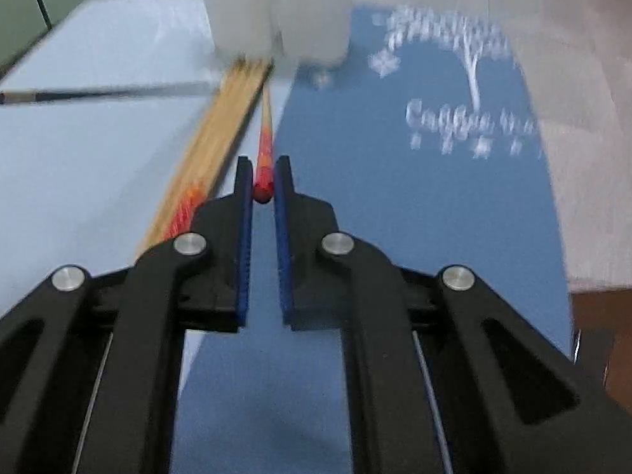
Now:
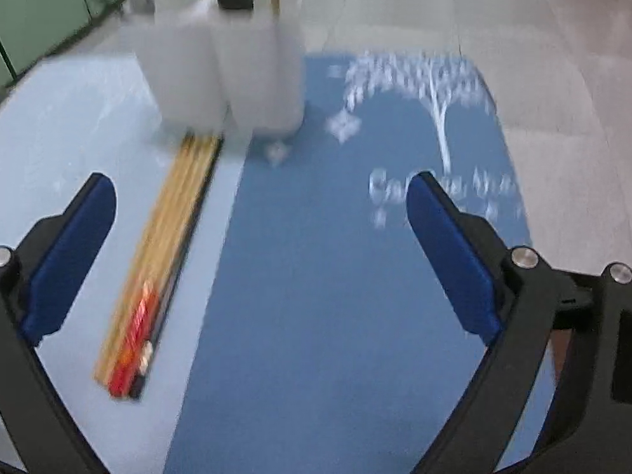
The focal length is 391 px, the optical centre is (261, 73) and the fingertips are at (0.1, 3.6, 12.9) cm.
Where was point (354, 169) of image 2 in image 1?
[393, 98]
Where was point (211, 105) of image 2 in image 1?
[262, 34]
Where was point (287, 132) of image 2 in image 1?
[332, 64]
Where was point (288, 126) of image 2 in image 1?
[333, 58]
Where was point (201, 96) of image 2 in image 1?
[255, 22]
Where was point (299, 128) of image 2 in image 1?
[344, 62]
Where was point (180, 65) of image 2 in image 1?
out of view
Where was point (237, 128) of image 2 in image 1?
[285, 56]
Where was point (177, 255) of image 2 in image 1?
[225, 157]
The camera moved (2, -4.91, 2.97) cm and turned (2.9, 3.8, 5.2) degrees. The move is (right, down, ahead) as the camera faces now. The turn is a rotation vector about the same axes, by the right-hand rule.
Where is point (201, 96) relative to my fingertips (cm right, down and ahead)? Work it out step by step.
Same point in image 1: (255, 22)
Lens distortion: small
Without the rotation = (255, 22) rotated by (-2.9, -3.8, -5.2) degrees = (225, 44)
Shift in y = 44 - 96 = -52 px
Pixels from centre = 44 - 73 = -29 px
Depth = (focal length * move down - pixels from centre * move ahead) / shift = (391 * (-4.91) - (-29) * 2.97) / (-52) = (-1919.81 - (-86.13)) / (-52) = -1833.68 / (-52) = 35.3 cm
Right of the camera = (x - centre x) * depth / focal length = (201 - 261) * 35.3 / 391 = -5.4 cm
Down from the camera = (y - centre y) * depth / focal length = (96 - 73) * 35.3 / 391 = 2.1 cm
From the fingertips = (right, down, depth) - fingertips = (-5.4, 2.1, 35.3) - (0.1, 3.6, 12.9) = (-5.5, -1.5, 22.4) cm
If I closed now, would that point be between the fingertips? no
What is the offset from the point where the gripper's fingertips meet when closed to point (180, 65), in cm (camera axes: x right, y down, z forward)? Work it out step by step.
Same point in image 1: out of view, so can't triangulate
Estimated depth ≈ 32.4 cm
Right of the camera ≈ -6.9 cm
Down from the camera ≈ -0.7 cm
From the fingertips = (right, down, depth) - fingertips = (-6.9, -0.7, 32.4) - (0.1, 3.6, 12.9) = (-7.0, -4.3, 19.5) cm
If I closed now, would that point be between the fingertips? no
